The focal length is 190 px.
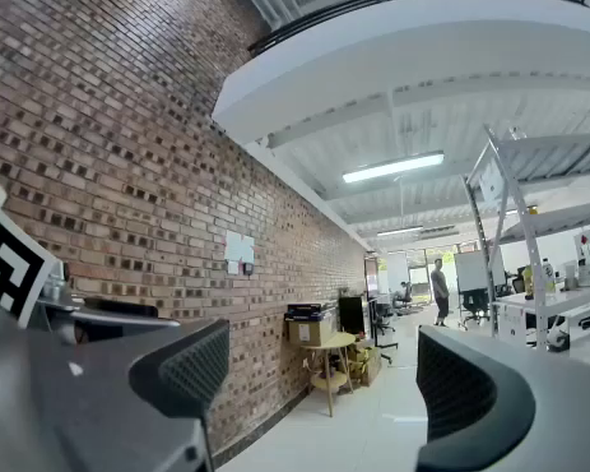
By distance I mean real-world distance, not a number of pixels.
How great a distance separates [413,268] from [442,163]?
2.532m

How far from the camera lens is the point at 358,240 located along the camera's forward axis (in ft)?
15.584

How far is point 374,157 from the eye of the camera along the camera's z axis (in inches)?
91.02

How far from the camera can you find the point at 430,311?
12.685ft

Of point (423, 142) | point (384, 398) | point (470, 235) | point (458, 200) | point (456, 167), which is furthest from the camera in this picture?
point (470, 235)

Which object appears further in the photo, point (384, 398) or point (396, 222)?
point (396, 222)

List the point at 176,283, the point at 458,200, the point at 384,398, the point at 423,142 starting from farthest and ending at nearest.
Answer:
1. the point at 458,200
2. the point at 423,142
3. the point at 384,398
4. the point at 176,283

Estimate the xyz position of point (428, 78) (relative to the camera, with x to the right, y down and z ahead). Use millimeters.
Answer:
(865, -1066, 878)

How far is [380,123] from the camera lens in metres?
1.721

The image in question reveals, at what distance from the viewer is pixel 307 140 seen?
73.62 inches

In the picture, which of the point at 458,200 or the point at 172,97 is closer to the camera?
the point at 172,97

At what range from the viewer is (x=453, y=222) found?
373.6 cm

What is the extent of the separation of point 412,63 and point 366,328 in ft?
10.568

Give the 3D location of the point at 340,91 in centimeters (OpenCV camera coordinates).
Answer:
(29.0, -98.9, 109.9)

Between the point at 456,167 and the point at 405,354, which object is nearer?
the point at 456,167

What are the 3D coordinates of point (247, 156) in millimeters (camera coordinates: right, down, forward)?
(-439, -720, 1673)

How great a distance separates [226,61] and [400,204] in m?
3.536

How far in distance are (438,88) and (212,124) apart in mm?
1943

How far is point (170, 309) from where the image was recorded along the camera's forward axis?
938 mm

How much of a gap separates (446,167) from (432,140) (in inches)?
28.79

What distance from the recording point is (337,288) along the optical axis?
3.170 meters

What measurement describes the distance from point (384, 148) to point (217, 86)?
6.396 ft

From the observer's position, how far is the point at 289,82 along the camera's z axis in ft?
3.458
